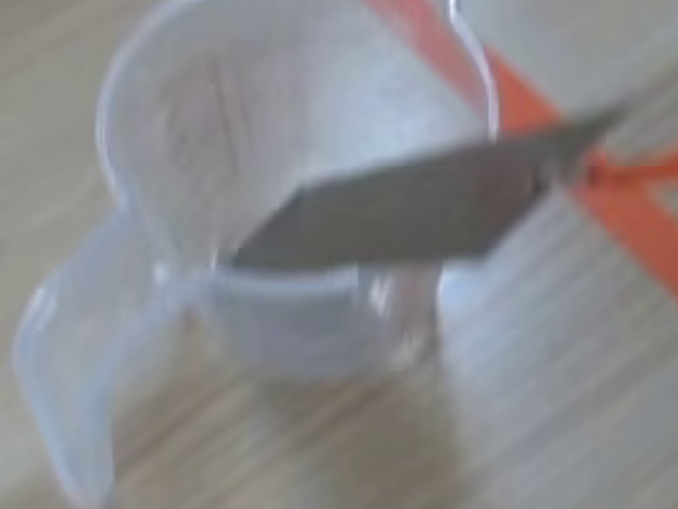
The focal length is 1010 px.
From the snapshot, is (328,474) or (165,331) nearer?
(328,474)

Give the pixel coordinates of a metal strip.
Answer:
(423, 203)

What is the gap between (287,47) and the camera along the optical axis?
0.270 metres

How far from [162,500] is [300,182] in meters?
0.108

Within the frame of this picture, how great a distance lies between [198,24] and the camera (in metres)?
0.257

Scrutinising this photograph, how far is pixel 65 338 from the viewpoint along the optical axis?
218 millimetres

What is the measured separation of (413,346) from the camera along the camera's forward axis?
299mm

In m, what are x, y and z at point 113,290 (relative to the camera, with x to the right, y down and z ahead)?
(-0.050, 0.008, 0.219)

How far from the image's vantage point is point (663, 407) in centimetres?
28.7

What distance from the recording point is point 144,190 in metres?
0.233

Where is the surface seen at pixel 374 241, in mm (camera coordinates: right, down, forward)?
(7, -2, 209)

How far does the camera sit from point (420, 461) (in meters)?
0.280

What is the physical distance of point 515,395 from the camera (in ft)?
0.952

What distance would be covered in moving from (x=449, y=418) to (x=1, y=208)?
162 mm

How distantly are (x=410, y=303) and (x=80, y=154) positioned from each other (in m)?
0.125

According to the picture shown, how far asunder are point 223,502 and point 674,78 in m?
0.206

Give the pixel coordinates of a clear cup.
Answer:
(280, 164)
